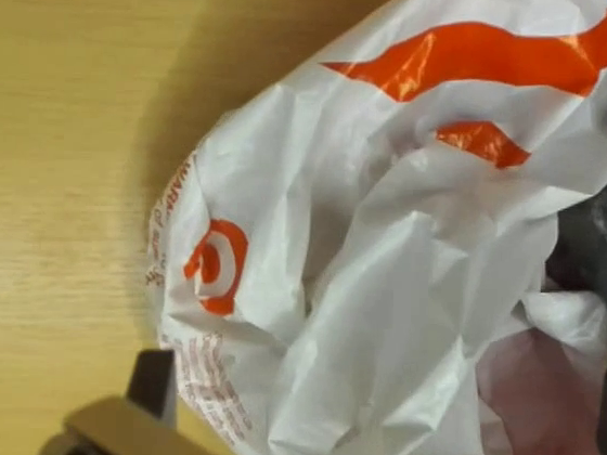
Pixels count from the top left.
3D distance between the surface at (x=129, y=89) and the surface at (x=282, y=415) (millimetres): 124
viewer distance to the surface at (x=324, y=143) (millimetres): 250
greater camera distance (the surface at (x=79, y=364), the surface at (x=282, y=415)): surface at (x=79, y=364)
